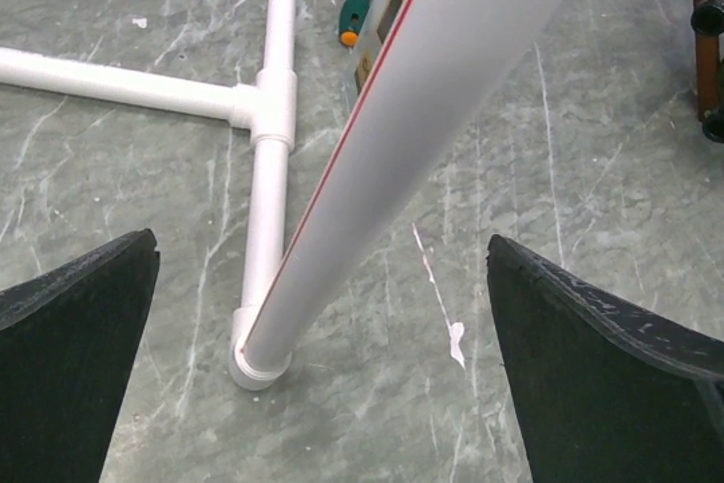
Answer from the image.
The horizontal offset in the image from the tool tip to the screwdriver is 0.2 inches to the right.
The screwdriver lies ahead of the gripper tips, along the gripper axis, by 13.7 inches.
